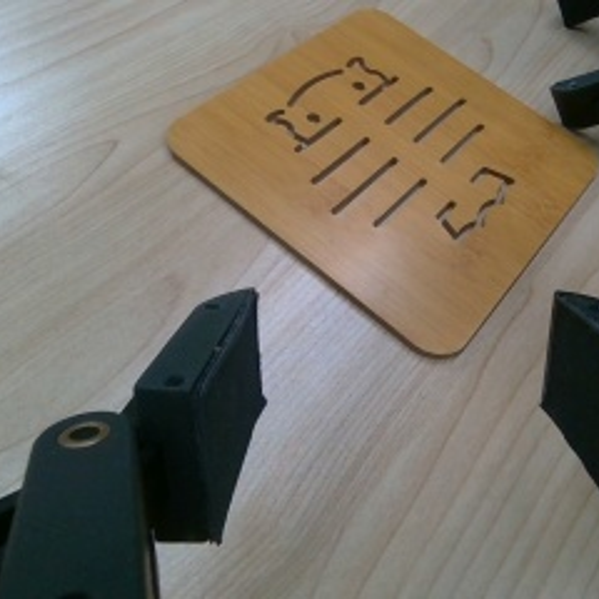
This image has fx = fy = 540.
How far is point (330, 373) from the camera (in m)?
0.176
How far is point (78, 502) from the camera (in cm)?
5.7
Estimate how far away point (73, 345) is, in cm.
16.5
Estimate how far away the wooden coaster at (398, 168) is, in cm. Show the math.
Actual size: about 14.0 cm
Edges: (265, 67), (525, 265)
Apparent size = sqrt((525 - 265)^2 + (265 - 67)^2) = 327 px
Depth = focal length * actual size / apparent size = 540 * 14.0 / 327 = 23.1 cm
